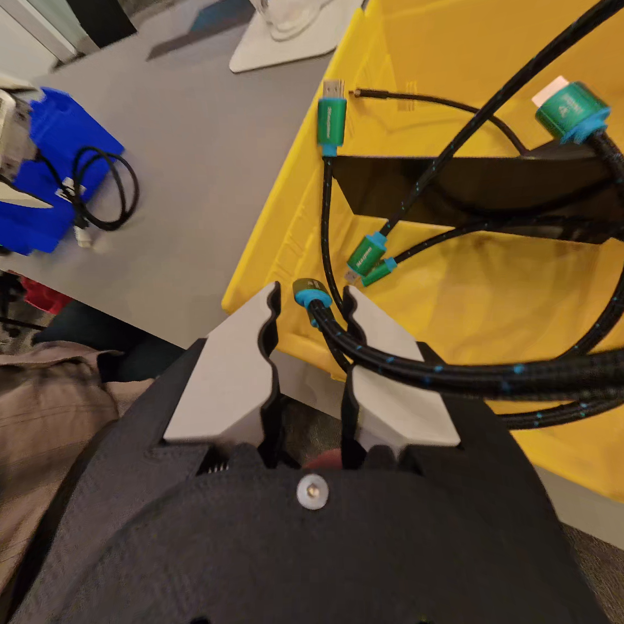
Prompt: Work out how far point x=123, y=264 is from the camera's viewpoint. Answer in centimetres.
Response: Somewhere near 41.4 cm.

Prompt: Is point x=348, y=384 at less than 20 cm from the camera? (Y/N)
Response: Y

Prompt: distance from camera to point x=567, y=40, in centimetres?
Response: Estimated at 9.4 cm.

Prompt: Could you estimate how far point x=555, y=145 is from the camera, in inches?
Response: 7.5 in.

